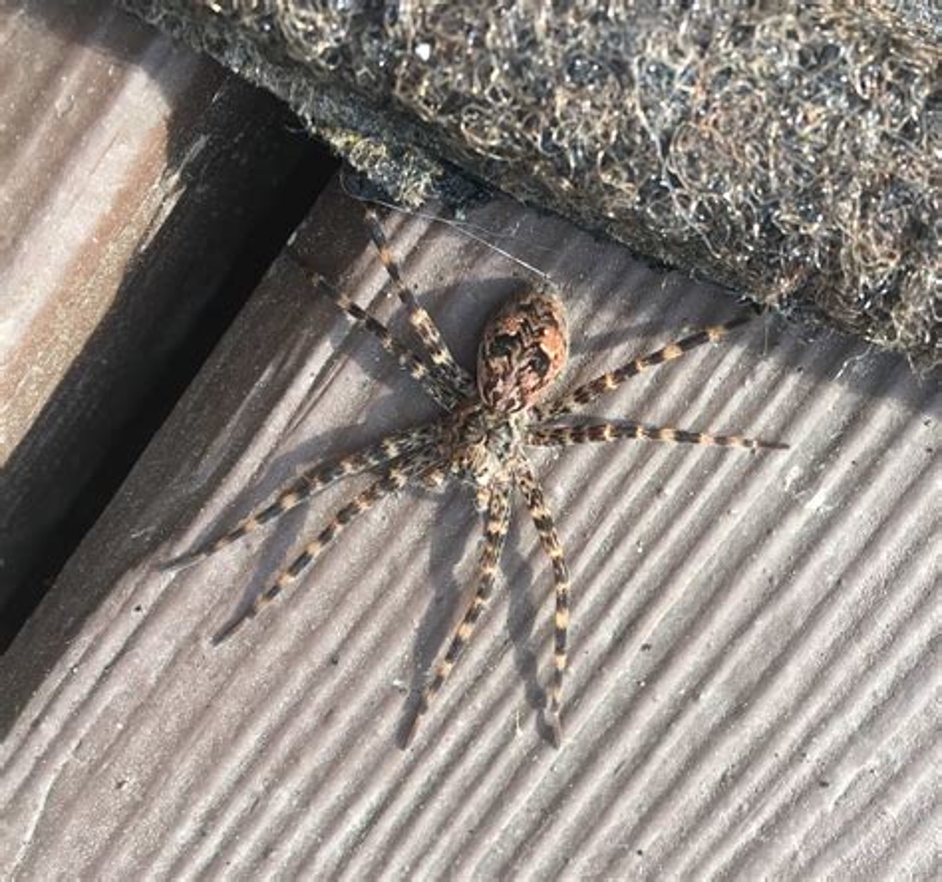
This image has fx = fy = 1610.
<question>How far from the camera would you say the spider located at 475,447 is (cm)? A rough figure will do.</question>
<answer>Roughly 16 cm.</answer>
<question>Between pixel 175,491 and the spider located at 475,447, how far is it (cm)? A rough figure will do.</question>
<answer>Best guess: 3 cm.</answer>
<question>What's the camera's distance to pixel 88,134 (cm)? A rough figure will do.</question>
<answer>Somewhere near 15 cm.</answer>
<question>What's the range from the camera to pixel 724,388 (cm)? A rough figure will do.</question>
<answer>The camera is 16 cm from pixel 724,388.</answer>
